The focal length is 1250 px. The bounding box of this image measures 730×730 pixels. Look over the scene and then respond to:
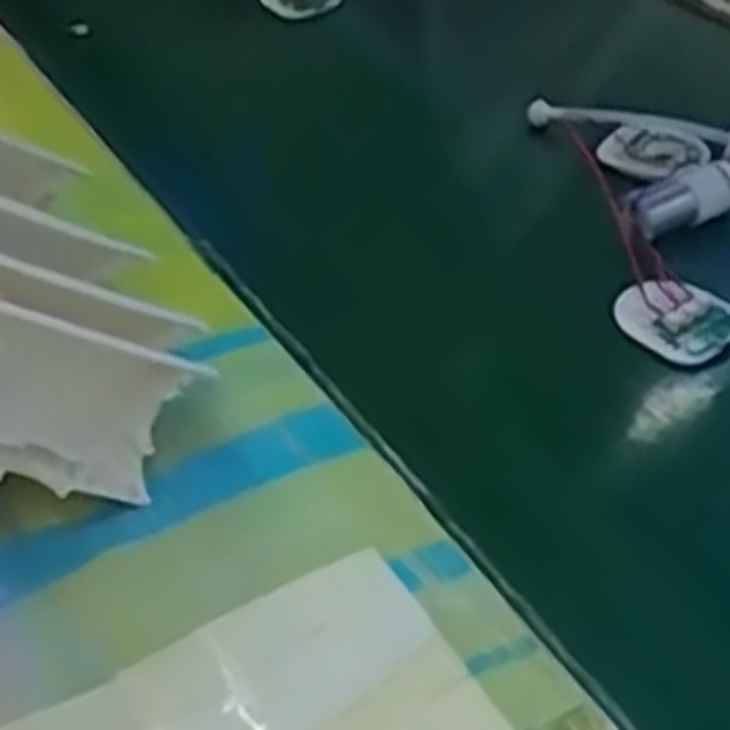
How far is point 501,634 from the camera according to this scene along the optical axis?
0.432 meters

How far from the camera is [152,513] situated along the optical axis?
0.487 meters

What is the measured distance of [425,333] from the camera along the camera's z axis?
157.6 centimetres

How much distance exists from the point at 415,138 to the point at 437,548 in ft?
2.994

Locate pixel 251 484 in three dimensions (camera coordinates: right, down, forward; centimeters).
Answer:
(-4.6, 4.9, 50.2)

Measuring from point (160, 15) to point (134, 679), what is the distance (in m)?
0.654

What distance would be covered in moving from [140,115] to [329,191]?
0.293m

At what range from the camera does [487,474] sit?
1727 millimetres

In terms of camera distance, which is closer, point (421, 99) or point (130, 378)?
point (130, 378)

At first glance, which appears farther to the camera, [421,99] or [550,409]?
[550,409]

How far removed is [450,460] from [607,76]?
0.596 metres

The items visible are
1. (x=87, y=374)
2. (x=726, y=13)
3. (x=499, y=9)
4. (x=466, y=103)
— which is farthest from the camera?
(x=466, y=103)

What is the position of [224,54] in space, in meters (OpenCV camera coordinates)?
(-0.119, -0.261, 1.061)

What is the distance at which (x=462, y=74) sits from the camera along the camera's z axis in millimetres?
1260

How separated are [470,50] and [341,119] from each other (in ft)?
0.467

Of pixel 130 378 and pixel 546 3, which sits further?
pixel 546 3

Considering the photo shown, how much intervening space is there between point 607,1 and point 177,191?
17.97 inches

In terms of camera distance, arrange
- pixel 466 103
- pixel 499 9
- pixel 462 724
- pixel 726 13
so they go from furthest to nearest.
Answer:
pixel 466 103 > pixel 499 9 > pixel 726 13 > pixel 462 724

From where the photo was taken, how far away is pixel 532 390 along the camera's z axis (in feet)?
5.701

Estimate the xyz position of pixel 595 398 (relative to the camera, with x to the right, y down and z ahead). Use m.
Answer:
(0.311, 0.046, 1.689)

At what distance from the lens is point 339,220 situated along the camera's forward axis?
1.392 meters

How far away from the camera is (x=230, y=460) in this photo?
50.7cm

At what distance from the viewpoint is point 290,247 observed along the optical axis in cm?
139.7
